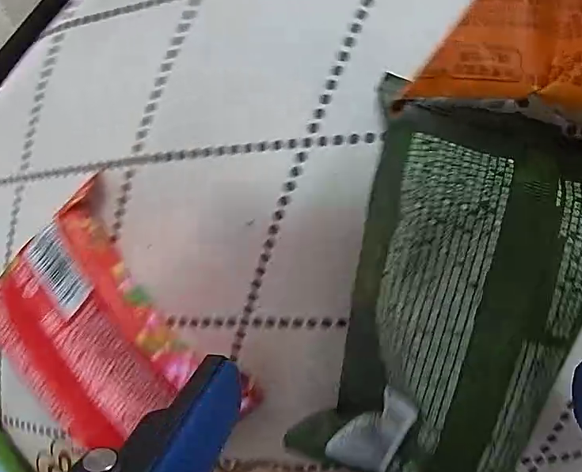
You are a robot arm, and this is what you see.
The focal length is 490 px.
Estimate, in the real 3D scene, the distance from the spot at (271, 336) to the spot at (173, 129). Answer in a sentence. It comes to 8.2 cm.
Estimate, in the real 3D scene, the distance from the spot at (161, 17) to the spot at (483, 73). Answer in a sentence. It comes to 12.7 cm.
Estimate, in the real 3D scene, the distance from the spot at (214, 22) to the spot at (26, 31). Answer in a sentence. It comes to 56.9 cm.
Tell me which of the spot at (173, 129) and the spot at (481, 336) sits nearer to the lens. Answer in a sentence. The nearer one is the spot at (481, 336).
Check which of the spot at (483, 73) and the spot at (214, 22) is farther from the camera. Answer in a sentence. That would be the spot at (214, 22).
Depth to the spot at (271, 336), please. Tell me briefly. About 17.1 cm.
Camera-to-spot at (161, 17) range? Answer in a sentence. The spot at (161, 17) sits about 16.8 cm away.
